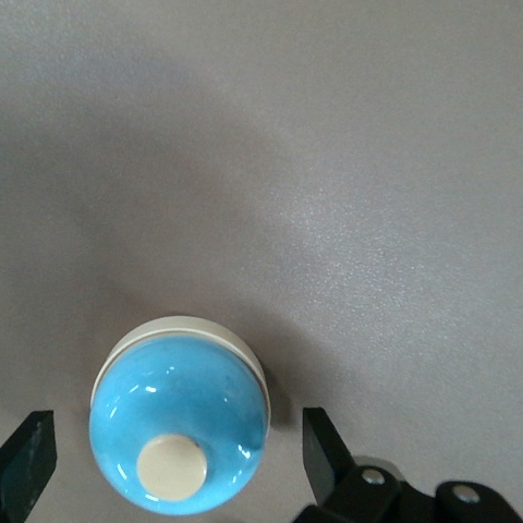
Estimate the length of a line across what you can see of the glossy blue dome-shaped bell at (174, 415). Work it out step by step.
Physical span ~ 5.6 cm
Edge pixels: (91, 405), (267, 427)
Span in pixels = sqrt((267 - 91)**2 + (427 - 405)**2) = 177 px
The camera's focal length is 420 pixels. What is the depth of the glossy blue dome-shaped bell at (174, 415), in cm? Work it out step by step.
Distance from the camera = focal length * physical span / span in pixels = 420 * 5.6 / 177 = 13.3 cm
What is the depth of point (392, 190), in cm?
14.6
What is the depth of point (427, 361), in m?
0.156
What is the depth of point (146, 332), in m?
0.145
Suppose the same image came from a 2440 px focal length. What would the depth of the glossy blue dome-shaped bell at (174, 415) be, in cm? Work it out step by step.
Distance from the camera = focal length * physical span / span in pixels = 2440 * 5.6 / 177 = 77.2 cm
